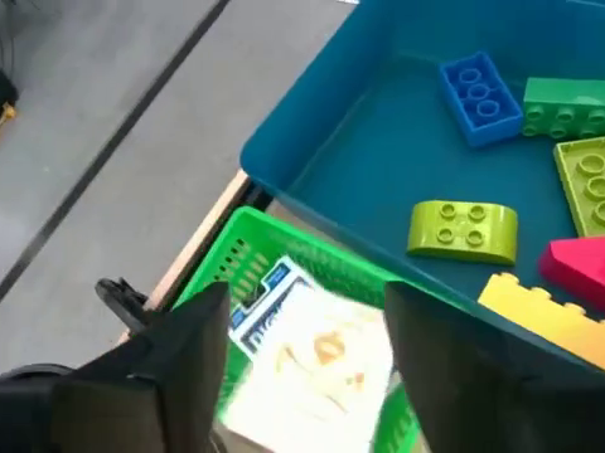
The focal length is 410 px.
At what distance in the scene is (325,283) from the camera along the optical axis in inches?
10.64

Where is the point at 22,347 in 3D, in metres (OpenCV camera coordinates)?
(-1.054, 0.457, 1.451)

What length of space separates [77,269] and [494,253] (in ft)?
5.313

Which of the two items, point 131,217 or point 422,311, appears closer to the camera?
point 422,311

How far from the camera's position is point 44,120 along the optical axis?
1996mm

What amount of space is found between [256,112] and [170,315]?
1.540m

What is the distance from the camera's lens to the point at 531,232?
0.259 metres

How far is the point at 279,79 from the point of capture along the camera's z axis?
1579 mm

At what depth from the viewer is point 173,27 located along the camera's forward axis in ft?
6.361

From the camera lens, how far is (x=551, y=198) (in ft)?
0.864

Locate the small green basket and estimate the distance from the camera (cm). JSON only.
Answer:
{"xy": [247, 257], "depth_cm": 27.6}

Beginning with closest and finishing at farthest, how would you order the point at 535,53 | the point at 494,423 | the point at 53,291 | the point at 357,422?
the point at 494,423, the point at 357,422, the point at 535,53, the point at 53,291

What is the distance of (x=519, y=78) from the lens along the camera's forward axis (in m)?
0.297

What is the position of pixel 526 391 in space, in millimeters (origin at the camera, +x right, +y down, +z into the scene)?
(32, 23, 59)

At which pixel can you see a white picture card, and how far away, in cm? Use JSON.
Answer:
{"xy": [304, 365], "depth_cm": 22.8}

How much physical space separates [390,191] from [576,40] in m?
0.141

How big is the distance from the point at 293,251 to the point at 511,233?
131 mm

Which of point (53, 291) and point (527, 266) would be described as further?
point (53, 291)

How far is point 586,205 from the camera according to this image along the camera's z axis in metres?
0.246
